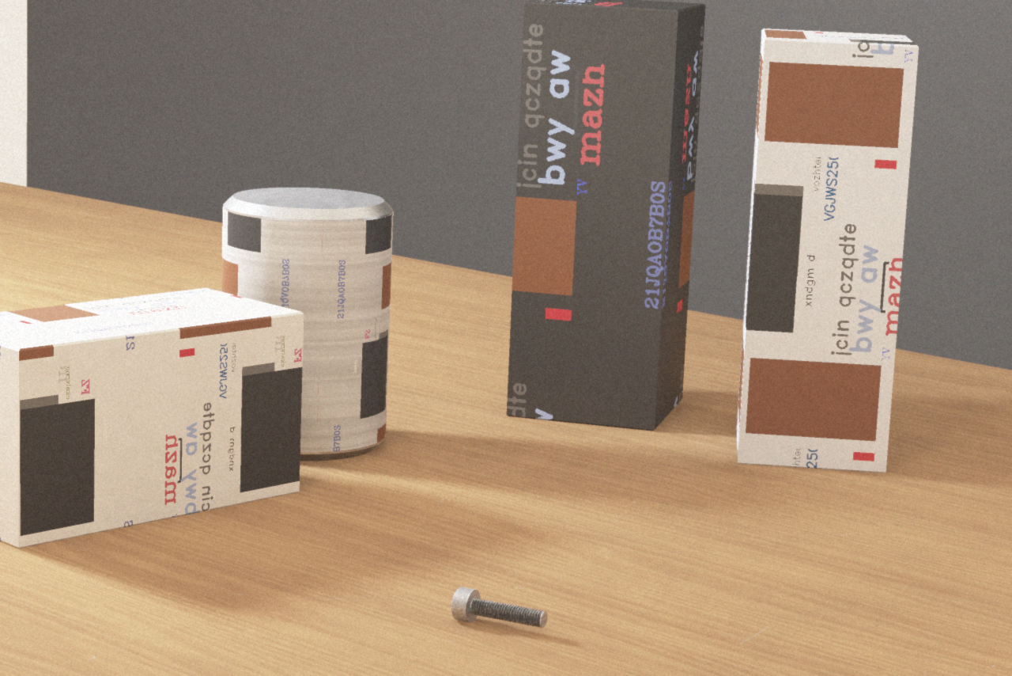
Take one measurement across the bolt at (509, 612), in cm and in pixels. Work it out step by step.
True size ≈ 3.4 cm
Edges: (451, 602), (546, 619)
Size in pixels = sqrt((546 - 451)^2 + (619 - 602)^2) = 97 px
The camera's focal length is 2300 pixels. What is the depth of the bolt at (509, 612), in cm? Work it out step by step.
Depth = focal length * true size / size in pixels = 2300 * 3.4 / 97 = 80.6 cm
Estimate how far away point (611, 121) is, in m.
1.057
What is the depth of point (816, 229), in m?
1.001
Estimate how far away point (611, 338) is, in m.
1.075
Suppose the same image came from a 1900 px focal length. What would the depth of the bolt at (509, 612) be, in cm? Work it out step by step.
Depth = focal length * true size / size in pixels = 1900 * 3.4 / 97 = 66.6 cm
